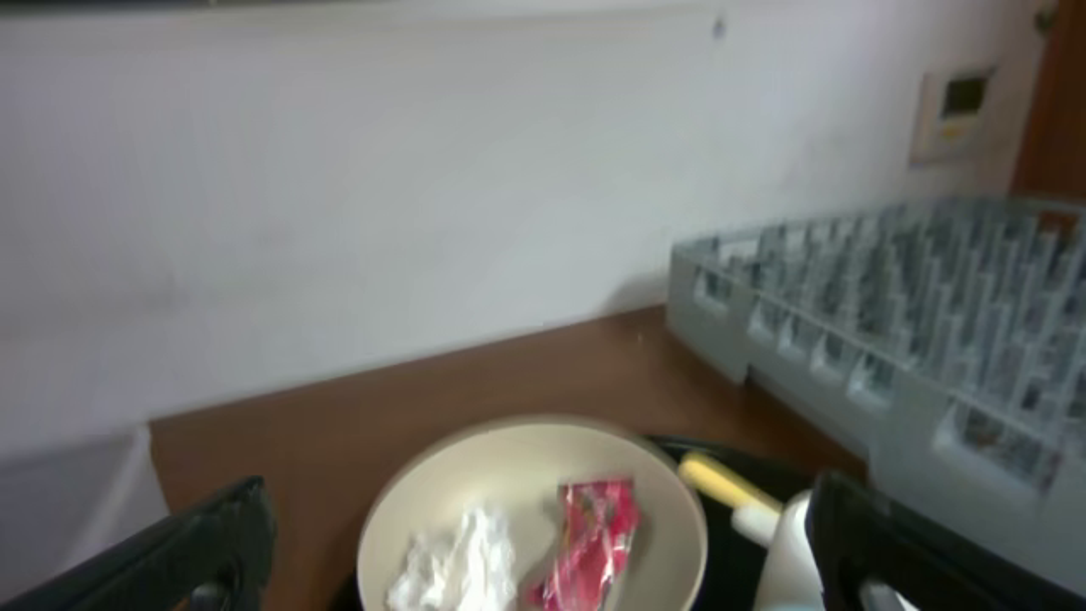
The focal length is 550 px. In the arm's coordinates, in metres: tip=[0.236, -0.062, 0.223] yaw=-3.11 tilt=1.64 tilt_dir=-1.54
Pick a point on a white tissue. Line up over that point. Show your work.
White tissue: pixel (459, 574)
Spot straight below the gripper: below the picture
Error right in the picture ≈ -0.061 m
Error up in the picture ≈ 0.152 m
Picture right, in the arm's axes = (cos(yaw), sin(yaw)) = (cos(-3.11), sin(-3.11)) = (-1.000, -0.032)
Picture up, in the arm's axes = (-sin(yaw), cos(yaw)) = (0.032, -1.000)
Move = error right · picture right + error up · picture up = -0.061 · (-1.000, -0.032) + 0.152 · (0.032, -1.000) = (0.066, -0.150) m
Target = tip + move = (0.236, -0.062) + (0.066, -0.150) = (0.302, -0.212) m
Distance to move = √(0.066² + (-0.150)²) = 0.164 m
Lined up already (within 0.02 m)? 0.164 ≥ 0.02, so no
